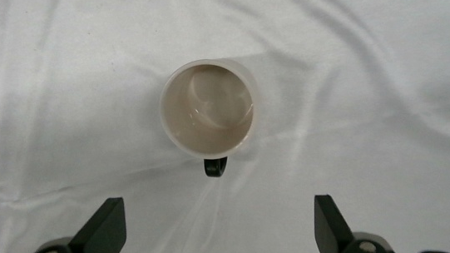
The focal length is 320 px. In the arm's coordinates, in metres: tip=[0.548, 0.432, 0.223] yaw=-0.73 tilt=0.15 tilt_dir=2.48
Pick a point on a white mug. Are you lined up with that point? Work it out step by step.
White mug: at (208, 109)
Spot straight below the gripper: (258, 111)
Gap right in the picture ≈ -0.060 m
Gap up in the picture ≈ 0.001 m
Picture right, in the arm's axes = (cos(yaw), sin(yaw)) = (cos(-0.73), sin(-0.73)) = (0.745, -0.667)
Picture up, in the arm's axes = (-sin(yaw), cos(yaw)) = (0.667, 0.745)
Move = gap right × picture right + gap up × picture up = -0.060 × (0.745, -0.667) + 0.001 × (0.667, 0.745) = (-0.044, 0.041) m
Goal = tip + move = (0.548, 0.432) + (-0.044, 0.041) = (0.504, 0.473) m
Distance to move = √((-0.044)² + 0.041²) = 0.060 m
Lined up (within 0.02 m)? 0.060 ≥ 0.02, so no
